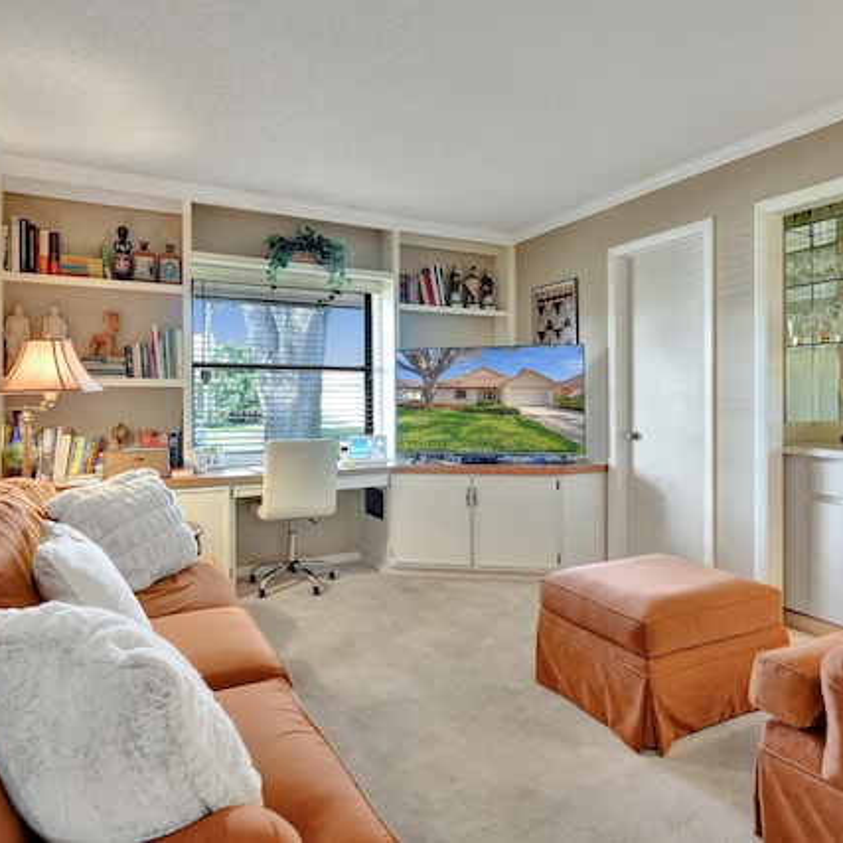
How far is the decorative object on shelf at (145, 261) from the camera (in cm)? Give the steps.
Endpoints: (144, 240), (145, 281)
Real size ≈ 24.7 cm
Apparent size = √((145 − 144)² + (281 − 240)²) = 41 px
Focal length ≈ 630 px
Distance = focal length × real size ÷ apparent size = 630 × 24.7 ÷ 41 = 379.5 cm
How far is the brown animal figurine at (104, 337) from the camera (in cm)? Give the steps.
Endpoints: (108, 309), (101, 356)
Real size ≈ 28.3 cm
Apparent size = √((108 − 101)² + (356 − 309)²) = 48 px
Distance = focal length × real size ÷ apparent size = 630 × 28.3 ÷ 48 = 371.4 cm
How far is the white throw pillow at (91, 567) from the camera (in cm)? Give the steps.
Endpoints: (40, 521), (150, 627)
Real size ≈ 35.7 cm
Apparent size = √((150 − 40)² + (627 − 521)²) = 153 px
Distance = focal length × real size ÷ apparent size = 630 × 35.7 ÷ 153 = 147.0 cm
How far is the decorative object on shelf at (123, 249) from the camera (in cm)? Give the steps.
Endpoints: (122, 225), (122, 279)
Real size ≈ 32.3 cm
Apparent size = 279 − 225 = 54 px
Distance = focal length × real size ÷ apparent size = 630 × 32.3 ÷ 54 = 376.8 cm
